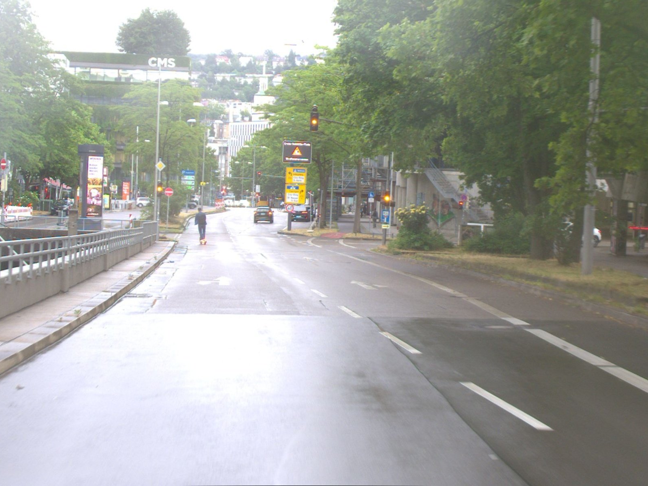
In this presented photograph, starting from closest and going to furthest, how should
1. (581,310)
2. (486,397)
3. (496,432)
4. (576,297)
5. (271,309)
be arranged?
(496,432) < (486,397) < (271,309) < (581,310) < (576,297)

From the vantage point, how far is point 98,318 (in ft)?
66.3

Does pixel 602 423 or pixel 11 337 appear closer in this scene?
pixel 602 423

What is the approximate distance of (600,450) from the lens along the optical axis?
9.63 metres

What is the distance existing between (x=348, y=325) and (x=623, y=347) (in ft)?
14.1

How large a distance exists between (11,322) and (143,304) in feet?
22.5

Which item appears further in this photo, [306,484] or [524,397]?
[524,397]

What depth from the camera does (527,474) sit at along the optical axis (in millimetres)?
8557

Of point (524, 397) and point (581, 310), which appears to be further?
point (581, 310)

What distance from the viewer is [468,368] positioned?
15.0m

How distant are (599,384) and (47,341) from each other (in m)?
6.20

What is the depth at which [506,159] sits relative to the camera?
45548 millimetres

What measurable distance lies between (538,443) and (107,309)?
1280cm

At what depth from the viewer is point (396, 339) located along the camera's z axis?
59.2ft

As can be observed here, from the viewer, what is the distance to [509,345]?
695 inches

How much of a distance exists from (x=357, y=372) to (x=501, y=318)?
900 centimetres

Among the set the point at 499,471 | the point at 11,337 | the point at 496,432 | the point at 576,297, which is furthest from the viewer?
the point at 576,297

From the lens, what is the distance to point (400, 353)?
16.2m

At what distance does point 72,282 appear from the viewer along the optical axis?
80.8 feet

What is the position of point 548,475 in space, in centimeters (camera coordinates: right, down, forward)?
(138, 142, 855)

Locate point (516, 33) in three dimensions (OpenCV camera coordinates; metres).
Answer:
(4.43, -4.79, 32.09)

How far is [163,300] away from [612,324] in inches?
334

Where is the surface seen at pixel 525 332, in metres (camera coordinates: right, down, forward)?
(2.88, 1.27, 19.92)
